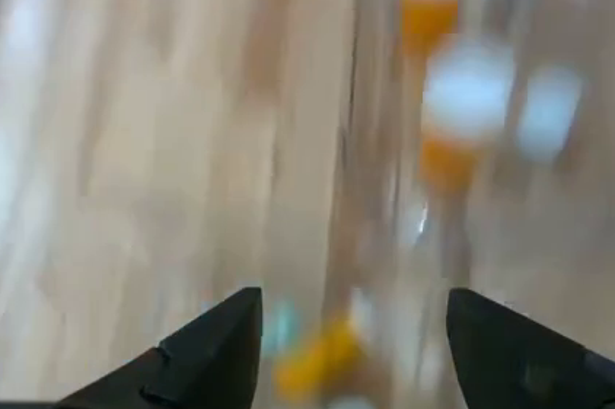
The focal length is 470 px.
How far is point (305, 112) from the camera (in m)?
0.320
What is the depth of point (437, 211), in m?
0.291
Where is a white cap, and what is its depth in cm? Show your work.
Location: (471, 72)
Edges: (425, 81), (508, 97)
Size in pixels = √((508 - 425)² + (97 - 81)²) = 85 px
Real size ≈ 4.1 cm
Depth = focal length × real size / size in pixels = 470 × 4.1 / 85 = 22.7 cm
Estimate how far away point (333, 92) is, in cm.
32.2
